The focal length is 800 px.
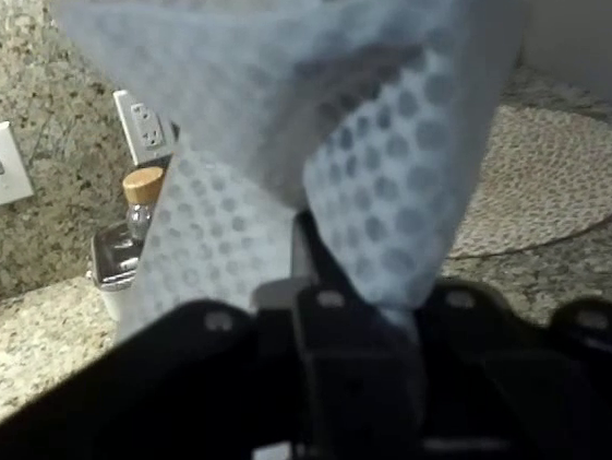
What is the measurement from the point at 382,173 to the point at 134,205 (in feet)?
2.671

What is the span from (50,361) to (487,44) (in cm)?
101.4

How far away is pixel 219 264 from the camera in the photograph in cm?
17.2

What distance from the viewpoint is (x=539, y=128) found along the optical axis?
1066mm

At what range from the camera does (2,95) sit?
42.52 inches

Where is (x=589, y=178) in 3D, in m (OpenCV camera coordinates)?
(0.309, -0.058, 0.925)

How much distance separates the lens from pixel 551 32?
4.227 feet

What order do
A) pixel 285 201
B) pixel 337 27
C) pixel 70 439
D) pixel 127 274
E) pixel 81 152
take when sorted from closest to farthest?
1. pixel 70 439
2. pixel 337 27
3. pixel 285 201
4. pixel 127 274
5. pixel 81 152

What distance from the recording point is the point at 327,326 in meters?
0.124

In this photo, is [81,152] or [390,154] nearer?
[390,154]

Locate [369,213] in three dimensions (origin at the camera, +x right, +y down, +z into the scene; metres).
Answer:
(0.010, -0.003, 0.136)

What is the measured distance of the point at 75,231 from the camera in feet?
3.947

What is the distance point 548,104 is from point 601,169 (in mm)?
231

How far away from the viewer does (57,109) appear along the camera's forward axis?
1111 millimetres

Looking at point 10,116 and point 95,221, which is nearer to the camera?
point 10,116

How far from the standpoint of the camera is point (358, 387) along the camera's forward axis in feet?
0.331

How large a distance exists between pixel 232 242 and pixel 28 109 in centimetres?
101.9

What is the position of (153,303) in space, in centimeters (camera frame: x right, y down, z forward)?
(-3.5, 1.7, 18.0)

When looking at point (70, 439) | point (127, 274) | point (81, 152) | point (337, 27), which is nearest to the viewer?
point (70, 439)

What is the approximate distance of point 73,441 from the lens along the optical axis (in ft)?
0.309

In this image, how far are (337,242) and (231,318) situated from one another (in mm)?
28
